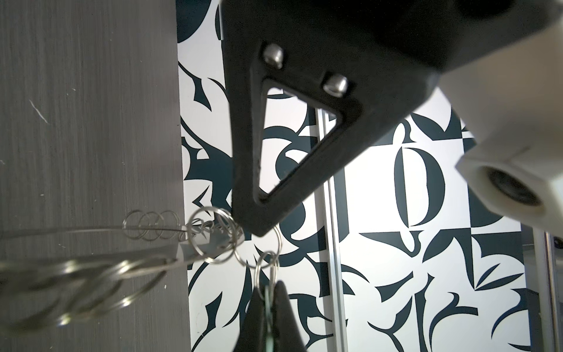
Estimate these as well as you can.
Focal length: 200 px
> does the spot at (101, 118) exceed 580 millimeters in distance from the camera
No
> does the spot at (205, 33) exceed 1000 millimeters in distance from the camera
No
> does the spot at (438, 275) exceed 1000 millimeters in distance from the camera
No
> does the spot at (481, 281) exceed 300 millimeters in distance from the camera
Yes
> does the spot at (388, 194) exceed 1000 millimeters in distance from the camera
No
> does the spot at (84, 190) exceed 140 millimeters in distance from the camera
Yes
